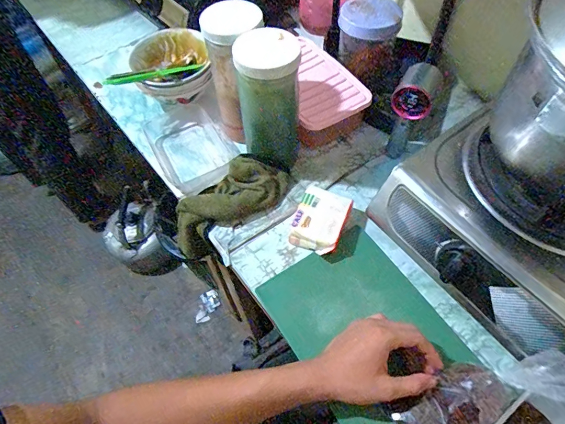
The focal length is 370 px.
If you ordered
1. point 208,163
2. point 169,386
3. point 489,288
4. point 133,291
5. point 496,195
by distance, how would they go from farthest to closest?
point 133,291, point 208,163, point 496,195, point 489,288, point 169,386

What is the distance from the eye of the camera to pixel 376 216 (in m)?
0.53

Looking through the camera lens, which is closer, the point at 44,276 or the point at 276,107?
the point at 276,107

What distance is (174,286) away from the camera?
1.30 meters

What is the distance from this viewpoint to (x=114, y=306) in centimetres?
125.5

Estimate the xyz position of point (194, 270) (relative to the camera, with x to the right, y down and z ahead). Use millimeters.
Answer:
(-318, 213, 1319)

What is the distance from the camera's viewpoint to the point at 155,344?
123.7 centimetres

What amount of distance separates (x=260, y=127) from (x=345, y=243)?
0.708 feet

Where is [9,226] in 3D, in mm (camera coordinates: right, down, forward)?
(-838, 44, 1119)

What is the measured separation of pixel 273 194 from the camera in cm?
58.6

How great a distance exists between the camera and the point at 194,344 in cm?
123.7

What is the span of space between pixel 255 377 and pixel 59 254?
1058mm

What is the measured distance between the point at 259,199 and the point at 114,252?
878 millimetres

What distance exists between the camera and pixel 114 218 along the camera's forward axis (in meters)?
1.24

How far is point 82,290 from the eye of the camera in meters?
1.21

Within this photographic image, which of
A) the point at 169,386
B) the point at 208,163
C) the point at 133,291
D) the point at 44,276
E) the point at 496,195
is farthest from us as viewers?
the point at 133,291

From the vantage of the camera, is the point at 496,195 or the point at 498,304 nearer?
the point at 498,304

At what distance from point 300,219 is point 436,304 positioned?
0.22 meters

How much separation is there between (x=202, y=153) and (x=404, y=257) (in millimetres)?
379

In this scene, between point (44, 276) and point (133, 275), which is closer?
point (44, 276)

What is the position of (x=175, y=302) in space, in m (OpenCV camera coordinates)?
(-0.379, 0.319, 1.292)

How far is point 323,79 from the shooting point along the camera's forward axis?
2.178 ft

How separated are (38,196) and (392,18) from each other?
3.571 feet
